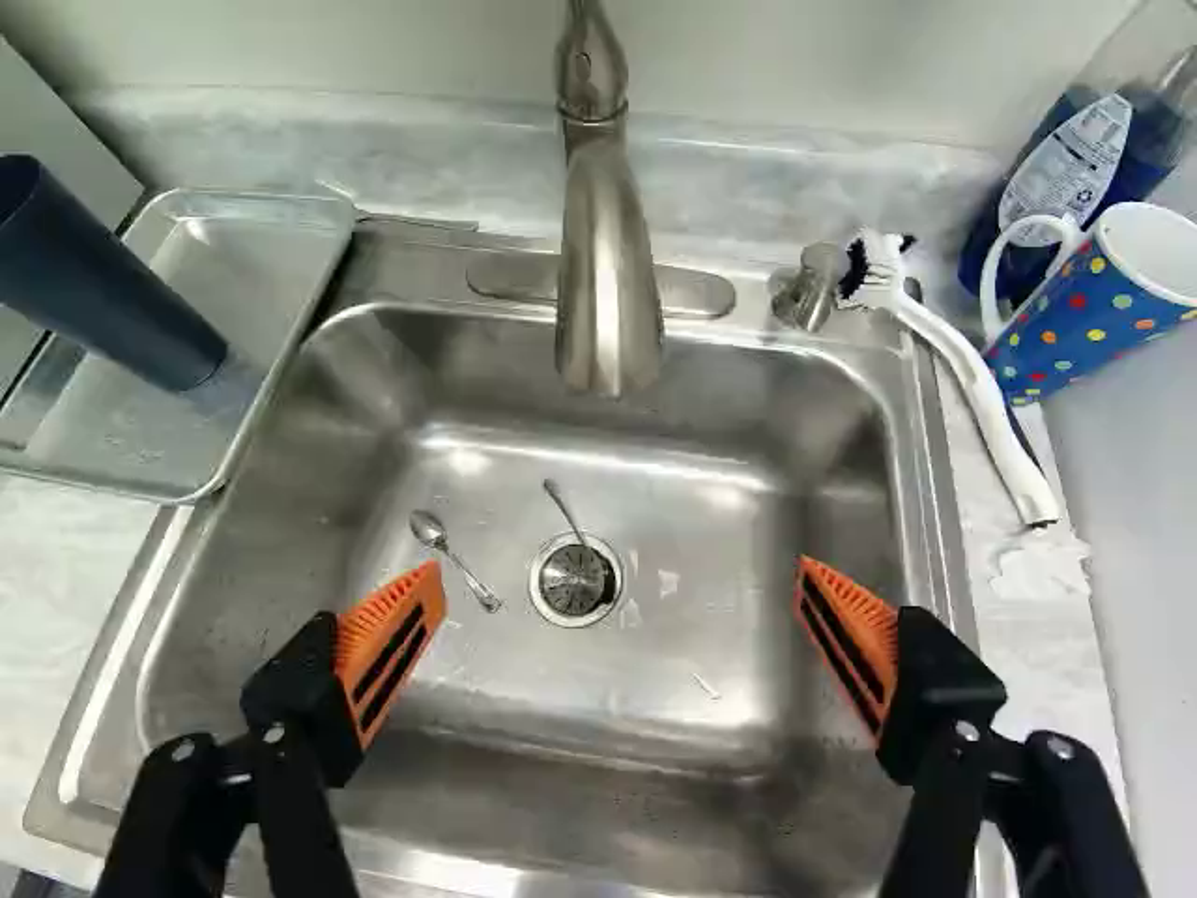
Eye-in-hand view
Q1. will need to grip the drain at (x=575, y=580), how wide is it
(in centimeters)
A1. around 11.2 centimeters

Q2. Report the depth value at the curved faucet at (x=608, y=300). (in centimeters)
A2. around 18.6 centimeters

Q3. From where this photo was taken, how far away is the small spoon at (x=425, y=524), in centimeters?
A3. around 55.2 centimeters

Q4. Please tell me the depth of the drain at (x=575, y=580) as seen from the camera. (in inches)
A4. around 21.5 inches

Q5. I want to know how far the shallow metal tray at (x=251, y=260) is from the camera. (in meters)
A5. around 0.449 meters

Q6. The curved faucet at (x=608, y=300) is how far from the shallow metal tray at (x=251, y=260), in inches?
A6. around 18.7 inches

